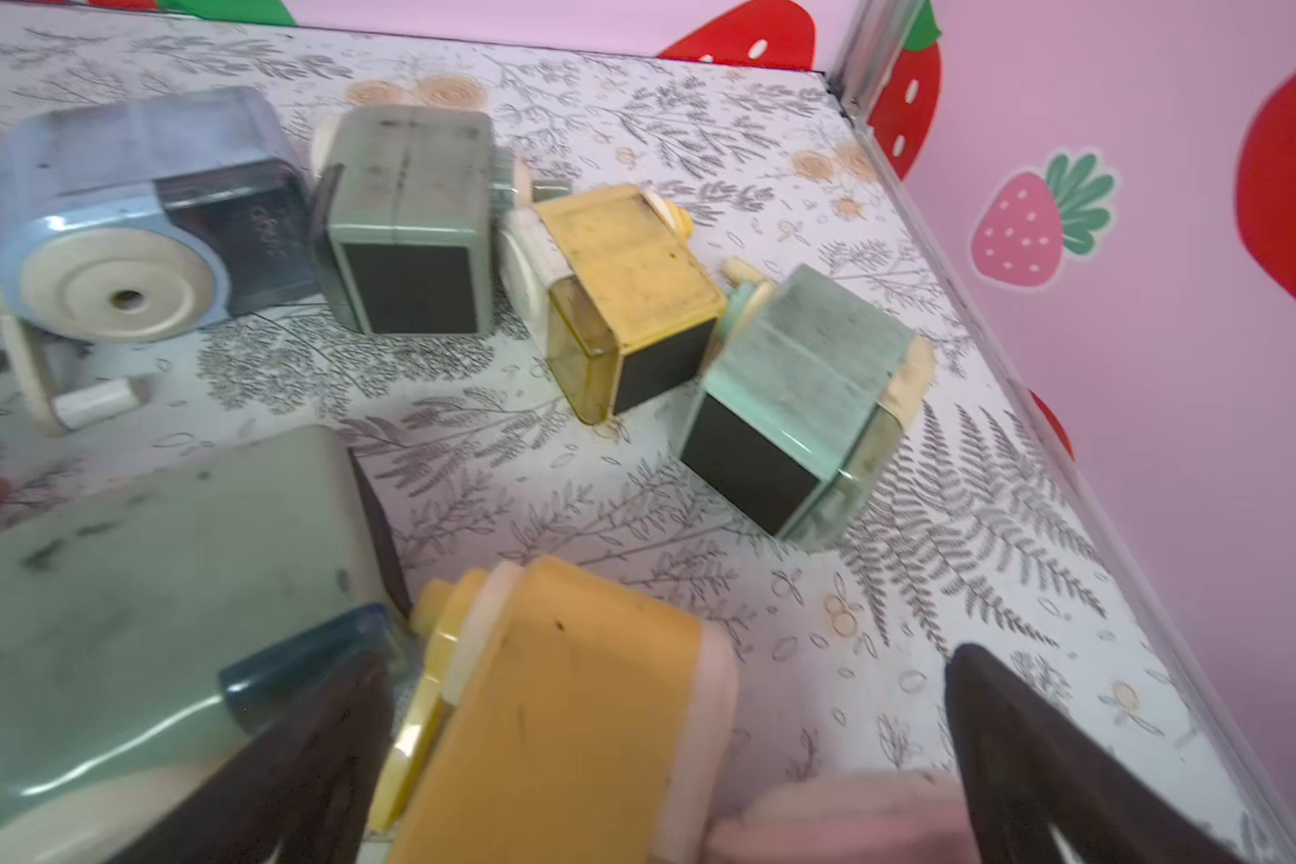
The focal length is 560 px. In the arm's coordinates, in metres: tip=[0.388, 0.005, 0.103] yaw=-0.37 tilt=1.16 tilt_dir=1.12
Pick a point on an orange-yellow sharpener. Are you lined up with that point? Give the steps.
Orange-yellow sharpener: at (565, 723)
Going straight down, the gripper lands at: (629, 737)
Error right in the image ≈ -0.015 m
Error up in the image ≈ 0.002 m
Image right, in the arm's axes = (cos(yaw), sin(yaw)) = (cos(-0.37), sin(-0.37)) = (0.932, -0.362)
Image up, in the arm's axes = (-sin(yaw), cos(yaw)) = (0.362, 0.932)
Move = error right × image right + error up × image up = -0.015 × (0.932, -0.362) + 0.002 × (0.362, 0.932) = (-0.013, 0.007) m
Target = tip + move = (0.388, 0.005) + (-0.013, 0.007) = (0.375, 0.012) m
Distance to move = √((-0.013)² + 0.007²) = 0.015 m
Lined up (within 0.02 m)? 0.015 < 0.02, so yes
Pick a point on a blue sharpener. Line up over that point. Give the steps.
Blue sharpener: at (135, 224)
Going straight down, the gripper lands at: (629, 737)
Error right in the image ≈ -0.164 m
Error up in the image ≈ 0.122 m
Image right, in the arm's axes = (cos(yaw), sin(yaw)) = (cos(-0.37), sin(-0.37)) = (0.932, -0.362)
Image up, in the arm's axes = (-sin(yaw), cos(yaw)) = (0.362, 0.932)
Move = error right × image right + error up × image up = -0.164 × (0.932, -0.362) + 0.122 × (0.362, 0.932) = (-0.109, 0.173) m
Target = tip + move = (0.388, 0.005) + (-0.109, 0.173) = (0.279, 0.178) m
Distance to move = √((-0.109)² + 0.173²) = 0.204 m
Already lined up (within 0.02 m)? 0.204 ≥ 0.02, so no
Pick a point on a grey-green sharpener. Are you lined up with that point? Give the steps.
Grey-green sharpener: at (135, 612)
Going straight down, the gripper lands at: (629, 737)
Error right in the image ≈ -0.106 m
Error up in the image ≈ 0.015 m
Image right, in the arm's axes = (cos(yaw), sin(yaw)) = (cos(-0.37), sin(-0.37)) = (0.932, -0.362)
Image up, in the arm's axes = (-sin(yaw), cos(yaw)) = (0.362, 0.932)
Move = error right × image right + error up × image up = -0.106 × (0.932, -0.362) + 0.015 × (0.362, 0.932) = (-0.093, 0.052) m
Target = tip + move = (0.388, 0.005) + (-0.093, 0.052) = (0.295, 0.057) m
Distance to move = √((-0.093)² + 0.052²) = 0.107 m
Lined up (within 0.02 m)? 0.107 ≥ 0.02, so no
